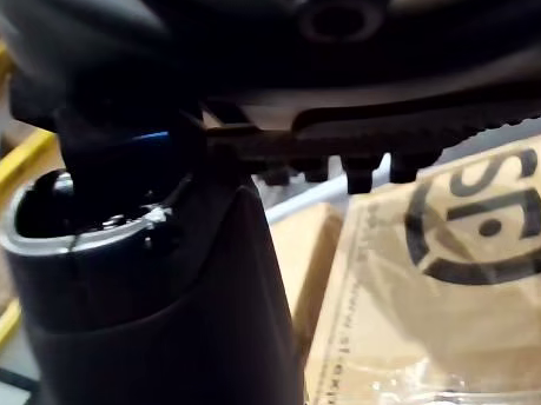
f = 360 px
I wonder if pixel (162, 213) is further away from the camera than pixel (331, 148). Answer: no
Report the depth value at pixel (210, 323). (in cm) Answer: Pixel (210, 323) sits about 5.0 cm away.
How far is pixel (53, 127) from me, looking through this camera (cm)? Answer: Roughly 6.4 cm from the viewpoint.
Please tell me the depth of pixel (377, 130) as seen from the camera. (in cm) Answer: I'd estimate 6.5 cm.
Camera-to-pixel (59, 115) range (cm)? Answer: 5.9 cm from the camera.
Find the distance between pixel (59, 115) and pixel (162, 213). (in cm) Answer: That's roughly 2.8 cm.
